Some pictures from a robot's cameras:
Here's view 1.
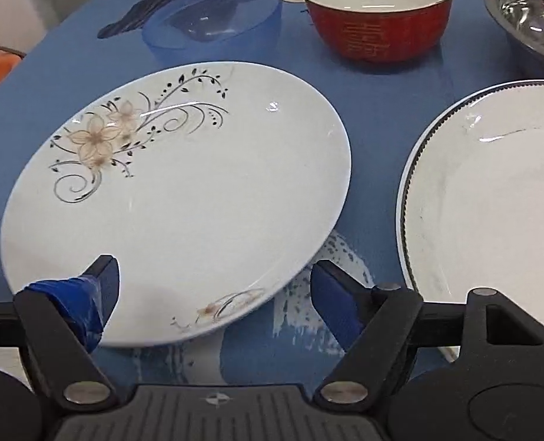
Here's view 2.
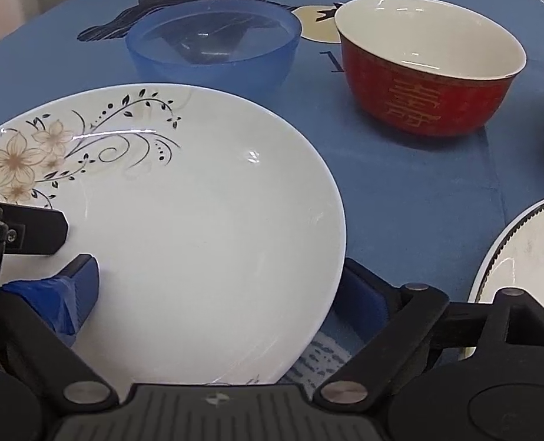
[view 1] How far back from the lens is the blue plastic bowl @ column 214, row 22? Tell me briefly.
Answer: The camera is 12.8 in from the blue plastic bowl @ column 214, row 22.
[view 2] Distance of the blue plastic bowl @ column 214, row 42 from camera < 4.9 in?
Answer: No.
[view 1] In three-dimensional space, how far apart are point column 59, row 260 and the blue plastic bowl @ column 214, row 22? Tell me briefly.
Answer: 8.9 in
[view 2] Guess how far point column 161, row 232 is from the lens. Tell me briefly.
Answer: Maybe 6.4 in.
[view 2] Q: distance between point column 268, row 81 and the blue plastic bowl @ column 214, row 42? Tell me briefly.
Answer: approx 2.9 in
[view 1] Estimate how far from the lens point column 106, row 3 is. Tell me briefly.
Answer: It's about 18.2 in away.
